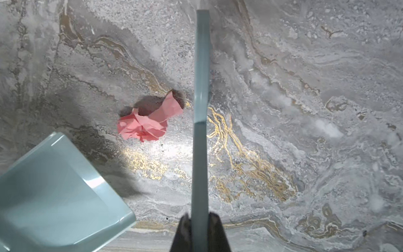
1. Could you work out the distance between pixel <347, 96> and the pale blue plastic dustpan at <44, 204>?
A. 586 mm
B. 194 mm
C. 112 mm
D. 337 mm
D
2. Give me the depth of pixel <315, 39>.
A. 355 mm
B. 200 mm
B
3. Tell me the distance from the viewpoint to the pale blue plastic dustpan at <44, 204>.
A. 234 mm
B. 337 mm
A
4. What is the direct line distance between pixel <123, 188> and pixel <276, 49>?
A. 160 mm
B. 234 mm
B
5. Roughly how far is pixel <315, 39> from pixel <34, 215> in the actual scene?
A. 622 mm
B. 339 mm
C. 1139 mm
B
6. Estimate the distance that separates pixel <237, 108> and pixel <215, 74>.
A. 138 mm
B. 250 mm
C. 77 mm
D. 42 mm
D
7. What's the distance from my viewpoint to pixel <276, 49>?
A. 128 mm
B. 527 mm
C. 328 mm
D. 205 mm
D
